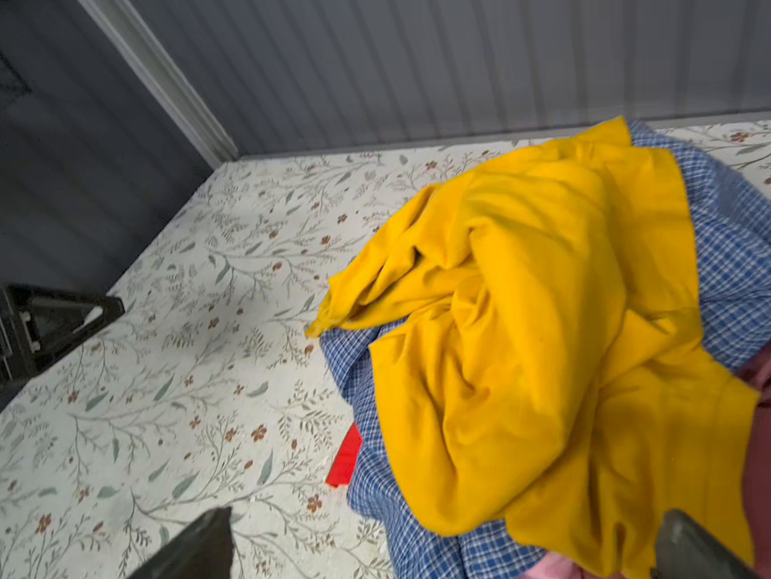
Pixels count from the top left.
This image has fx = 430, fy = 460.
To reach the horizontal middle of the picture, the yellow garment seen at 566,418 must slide left.
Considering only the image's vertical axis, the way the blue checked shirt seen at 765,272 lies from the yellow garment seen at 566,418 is up.
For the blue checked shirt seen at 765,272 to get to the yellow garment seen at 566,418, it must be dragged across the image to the left.
